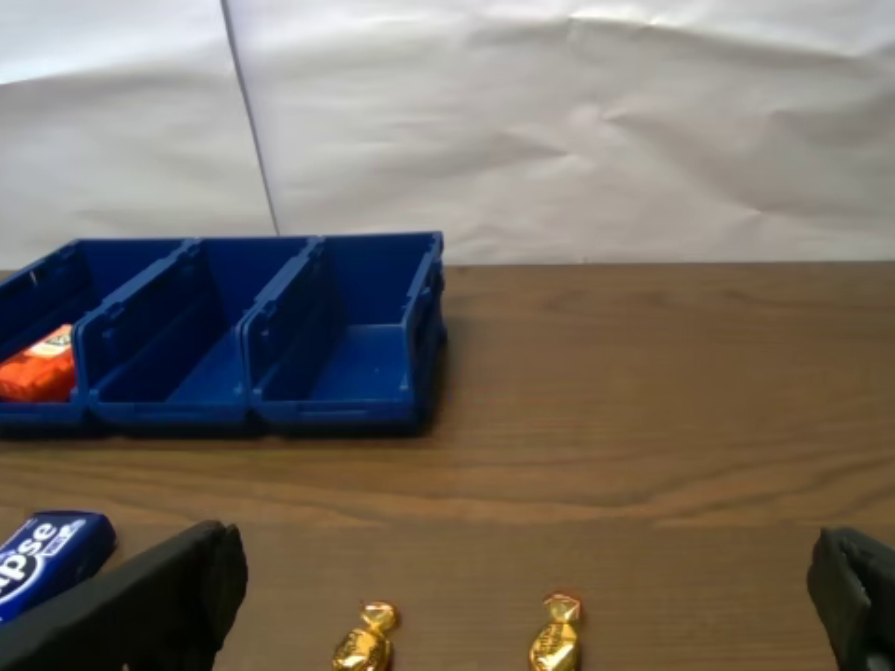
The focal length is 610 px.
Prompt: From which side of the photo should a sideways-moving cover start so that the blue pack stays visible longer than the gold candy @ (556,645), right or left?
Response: Right

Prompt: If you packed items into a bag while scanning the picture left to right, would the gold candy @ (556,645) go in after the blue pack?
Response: Yes

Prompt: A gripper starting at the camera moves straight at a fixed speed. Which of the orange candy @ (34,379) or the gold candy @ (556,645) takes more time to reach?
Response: The orange candy

